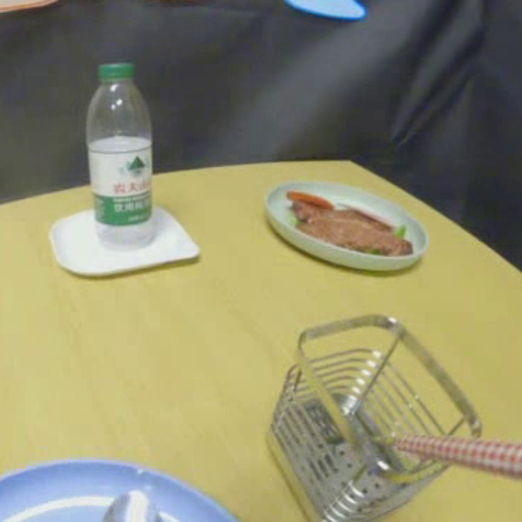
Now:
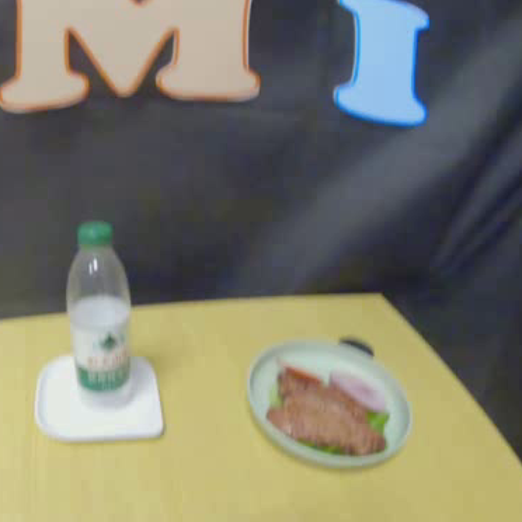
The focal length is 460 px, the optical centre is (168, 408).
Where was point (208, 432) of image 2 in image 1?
[243, 258]
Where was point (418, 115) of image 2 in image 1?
[359, 13]
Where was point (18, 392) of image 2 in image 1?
[29, 253]
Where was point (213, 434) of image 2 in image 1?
[249, 259]
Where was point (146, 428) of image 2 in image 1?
[182, 253]
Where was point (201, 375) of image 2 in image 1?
[214, 215]
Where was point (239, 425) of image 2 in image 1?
[269, 247]
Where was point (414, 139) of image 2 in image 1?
[357, 32]
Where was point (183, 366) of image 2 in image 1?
[193, 211]
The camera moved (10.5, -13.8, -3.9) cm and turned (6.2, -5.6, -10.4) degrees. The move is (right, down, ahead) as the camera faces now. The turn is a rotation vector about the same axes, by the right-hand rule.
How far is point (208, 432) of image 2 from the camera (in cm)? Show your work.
Same point in image 1: (243, 258)
Lens distortion: too large to triangulate
Depth ≈ 49.3 cm
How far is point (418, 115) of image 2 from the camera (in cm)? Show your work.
Same point in image 1: (359, 13)
Lens distortion: too large to triangulate
Depth ≈ 47.4 cm
